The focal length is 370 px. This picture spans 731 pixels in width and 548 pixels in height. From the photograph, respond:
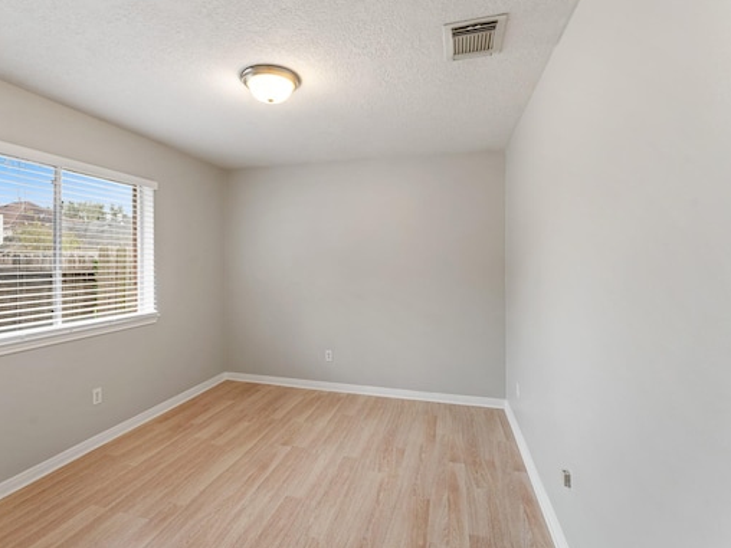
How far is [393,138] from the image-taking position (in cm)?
330

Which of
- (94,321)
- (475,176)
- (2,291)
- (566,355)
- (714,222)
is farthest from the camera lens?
(475,176)

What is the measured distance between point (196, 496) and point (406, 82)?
9.30ft

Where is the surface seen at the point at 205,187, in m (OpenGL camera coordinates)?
(-1.78, 0.95, -3.92)

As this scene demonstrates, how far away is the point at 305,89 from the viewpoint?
7.64ft

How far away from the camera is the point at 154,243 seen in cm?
322

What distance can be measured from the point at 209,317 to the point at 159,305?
0.78 metres

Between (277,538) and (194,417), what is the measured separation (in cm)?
176

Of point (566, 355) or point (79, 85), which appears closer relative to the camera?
point (566, 355)

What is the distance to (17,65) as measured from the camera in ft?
6.28

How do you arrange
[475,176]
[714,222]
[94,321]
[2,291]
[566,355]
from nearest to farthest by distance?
[714,222]
[566,355]
[2,291]
[94,321]
[475,176]

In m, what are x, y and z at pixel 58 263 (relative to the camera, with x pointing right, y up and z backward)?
(-2.20, 0.07, -2.46)

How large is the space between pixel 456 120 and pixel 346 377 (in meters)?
2.76

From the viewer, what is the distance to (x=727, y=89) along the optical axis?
0.76 m

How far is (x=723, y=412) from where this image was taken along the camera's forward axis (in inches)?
30.6

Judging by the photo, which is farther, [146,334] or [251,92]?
[146,334]

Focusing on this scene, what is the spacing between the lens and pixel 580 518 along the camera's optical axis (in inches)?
63.4

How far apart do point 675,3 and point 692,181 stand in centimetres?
43

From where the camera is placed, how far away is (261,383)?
4.23m

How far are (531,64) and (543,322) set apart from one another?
1.44 meters

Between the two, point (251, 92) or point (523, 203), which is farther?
point (523, 203)

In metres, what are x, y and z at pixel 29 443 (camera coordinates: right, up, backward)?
(-2.18, -1.10, -2.21)

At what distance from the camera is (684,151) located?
2.95 ft
